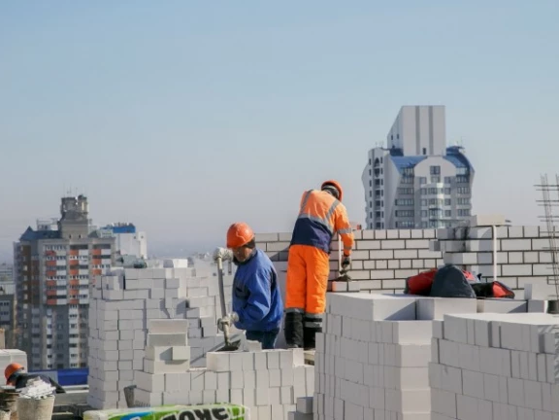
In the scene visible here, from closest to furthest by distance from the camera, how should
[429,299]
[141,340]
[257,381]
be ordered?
[429,299]
[257,381]
[141,340]

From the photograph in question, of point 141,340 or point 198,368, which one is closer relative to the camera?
point 198,368

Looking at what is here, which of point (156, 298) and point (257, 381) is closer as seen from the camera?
point (257, 381)

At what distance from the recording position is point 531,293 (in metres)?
11.6

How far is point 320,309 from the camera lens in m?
15.7

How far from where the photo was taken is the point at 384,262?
699 inches

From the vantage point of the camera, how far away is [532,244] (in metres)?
15.8

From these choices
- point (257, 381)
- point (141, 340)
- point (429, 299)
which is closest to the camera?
point (429, 299)

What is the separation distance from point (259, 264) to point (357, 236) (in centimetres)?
314

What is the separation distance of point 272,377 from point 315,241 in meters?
2.93

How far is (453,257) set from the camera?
1606 centimetres

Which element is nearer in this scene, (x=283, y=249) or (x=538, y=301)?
(x=538, y=301)

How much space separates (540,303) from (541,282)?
14.9 feet

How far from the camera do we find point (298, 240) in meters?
15.9

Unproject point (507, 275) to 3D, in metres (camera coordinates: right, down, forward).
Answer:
(2.57, 0.74, 15.76)

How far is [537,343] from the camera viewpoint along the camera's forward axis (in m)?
8.76

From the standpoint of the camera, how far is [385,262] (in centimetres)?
1775

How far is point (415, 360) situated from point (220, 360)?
2.97m

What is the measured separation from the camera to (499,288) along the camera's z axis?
12546 mm

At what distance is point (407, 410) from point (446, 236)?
246 inches

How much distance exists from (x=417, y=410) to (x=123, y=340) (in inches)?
291

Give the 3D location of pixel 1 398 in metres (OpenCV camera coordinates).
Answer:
(-2.71, 1.83, 13.63)

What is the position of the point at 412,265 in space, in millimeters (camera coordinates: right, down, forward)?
(1709, 715, 17889)
